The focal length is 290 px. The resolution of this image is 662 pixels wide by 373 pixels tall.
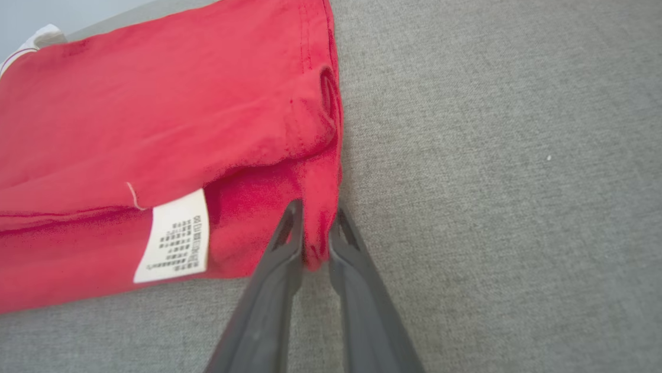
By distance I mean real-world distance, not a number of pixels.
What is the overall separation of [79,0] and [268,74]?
22.24 inches

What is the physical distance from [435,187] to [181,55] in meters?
0.195

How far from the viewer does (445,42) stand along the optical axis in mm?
161

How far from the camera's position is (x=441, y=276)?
0.101 metres

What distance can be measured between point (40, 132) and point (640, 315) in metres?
0.319

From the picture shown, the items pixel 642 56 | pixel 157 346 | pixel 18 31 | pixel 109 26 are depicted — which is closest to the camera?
pixel 157 346

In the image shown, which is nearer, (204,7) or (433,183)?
(433,183)

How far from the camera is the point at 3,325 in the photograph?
0.410ft

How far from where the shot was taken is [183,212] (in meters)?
0.116

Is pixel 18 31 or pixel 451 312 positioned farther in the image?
pixel 18 31

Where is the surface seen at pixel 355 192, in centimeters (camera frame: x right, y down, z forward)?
(1.0, 0.3, 12.3)

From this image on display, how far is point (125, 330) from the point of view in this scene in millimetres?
113

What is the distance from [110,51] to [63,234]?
172 millimetres

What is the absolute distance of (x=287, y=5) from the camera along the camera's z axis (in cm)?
20.8

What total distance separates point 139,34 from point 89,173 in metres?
0.165

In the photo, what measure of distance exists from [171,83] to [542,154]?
0.209m

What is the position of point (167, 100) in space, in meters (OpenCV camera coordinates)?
(-0.101, -0.053, 0.179)

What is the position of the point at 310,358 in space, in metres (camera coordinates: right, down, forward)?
(-0.007, 0.059, 0.097)

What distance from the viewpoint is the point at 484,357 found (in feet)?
0.289

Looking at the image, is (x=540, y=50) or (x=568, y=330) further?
(x=540, y=50)

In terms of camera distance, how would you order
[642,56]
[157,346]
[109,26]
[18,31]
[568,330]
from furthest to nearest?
[18,31]
[109,26]
[642,56]
[157,346]
[568,330]

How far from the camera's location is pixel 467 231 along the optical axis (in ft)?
0.352

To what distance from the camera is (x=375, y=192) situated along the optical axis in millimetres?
122
